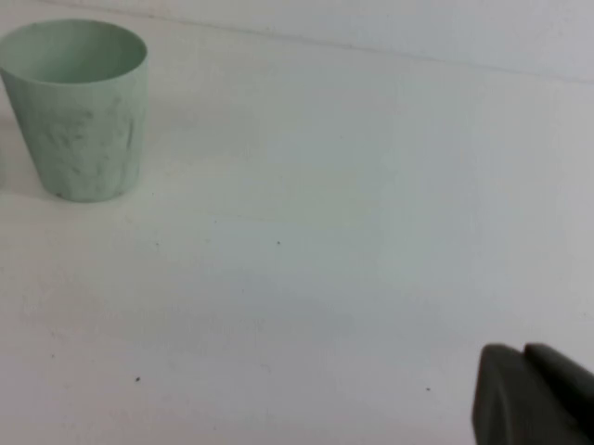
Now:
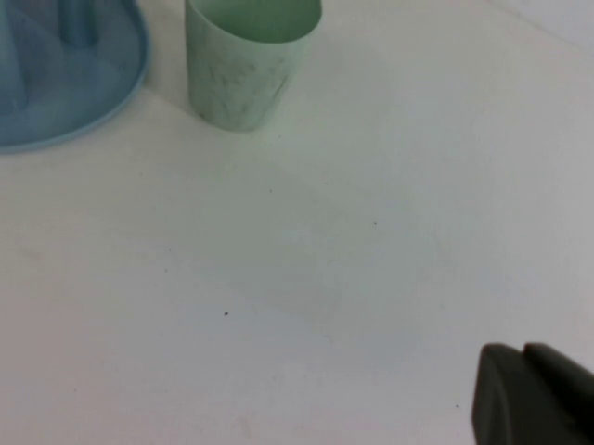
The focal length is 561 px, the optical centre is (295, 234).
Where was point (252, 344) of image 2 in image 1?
[177, 398]
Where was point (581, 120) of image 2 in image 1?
[437, 110]
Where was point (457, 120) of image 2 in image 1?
[324, 138]
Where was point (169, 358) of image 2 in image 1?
out of view
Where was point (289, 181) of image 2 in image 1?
[173, 229]
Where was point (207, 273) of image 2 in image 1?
[103, 341]
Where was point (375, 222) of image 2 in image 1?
[276, 242]
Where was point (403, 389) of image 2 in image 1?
[361, 390]
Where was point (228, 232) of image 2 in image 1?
[118, 294]
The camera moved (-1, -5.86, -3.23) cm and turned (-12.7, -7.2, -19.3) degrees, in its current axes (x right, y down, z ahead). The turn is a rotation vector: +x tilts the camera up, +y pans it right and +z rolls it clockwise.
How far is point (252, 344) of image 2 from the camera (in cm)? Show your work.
Same point in image 1: (177, 398)
Lens distortion: small
Corrected for the turn = (177, 398) rotated by (12.7, 7.2, 19.3) degrees = (226, 236)
Parallax in y = 236 - 344 = -108 px
Pixels from centre = 236 - 234 = 2 px
Depth = (focal length × move down - pixels from centre × move ahead) / parallax = (561 × (-5.86) - 2 × (-3.23)) / (-108) = (-3287.46 - (-6.46)) / (-108) = -3281 / (-108) = 30.4 cm
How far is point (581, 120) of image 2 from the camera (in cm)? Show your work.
Same point in image 1: (437, 110)
Lens distortion: small
Corrected for the turn = (437, 110) rotated by (12.7, 7.2, 19.3) degrees = (587, 39)
Parallax in y = 39 - 120 = -81 px
Pixels from centre = 39 - 234 = -195 px
Depth = (focal length × move down - pixels from centre × move ahead) / parallax = (561 × (-5.86) - (-195) × (-3.23)) / (-81) = (-3287.46 - 629.85) / (-81) = -3917.31 / (-81) = 48.4 cm
